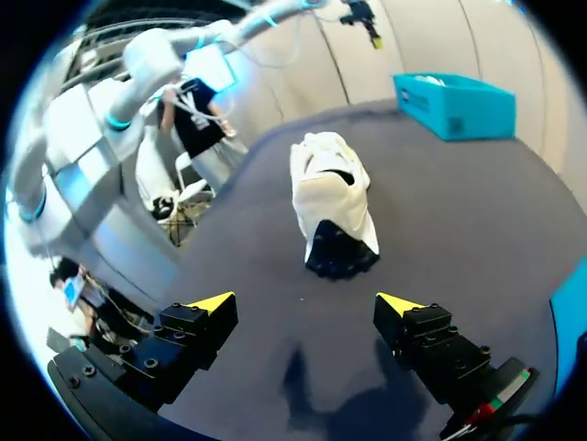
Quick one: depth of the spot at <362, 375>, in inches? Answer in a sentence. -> It's 5.4 inches away.
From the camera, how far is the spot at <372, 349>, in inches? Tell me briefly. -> Close to 6.0 inches.
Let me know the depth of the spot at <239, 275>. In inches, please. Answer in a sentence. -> It's roughly 11.1 inches from the lens.
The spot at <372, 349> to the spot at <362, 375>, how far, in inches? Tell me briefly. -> approx 1.1 inches
